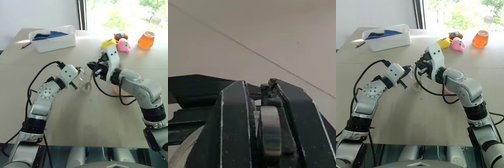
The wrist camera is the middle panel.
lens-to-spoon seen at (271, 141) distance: 0.065m
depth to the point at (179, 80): 0.159m
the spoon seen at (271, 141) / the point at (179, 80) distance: 0.104m
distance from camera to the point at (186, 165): 0.063m
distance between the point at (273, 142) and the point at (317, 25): 0.331m
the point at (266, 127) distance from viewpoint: 0.068m
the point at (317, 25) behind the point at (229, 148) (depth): 0.313m
